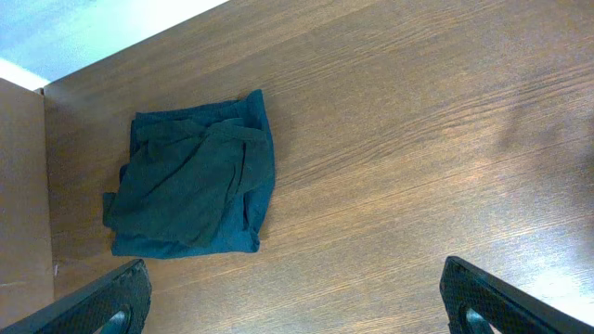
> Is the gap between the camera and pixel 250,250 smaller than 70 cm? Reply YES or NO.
YES
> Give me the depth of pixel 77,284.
The camera is 55.3 cm from pixel 77,284.
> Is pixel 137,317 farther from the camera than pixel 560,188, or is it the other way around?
Pixel 560,188 is further.
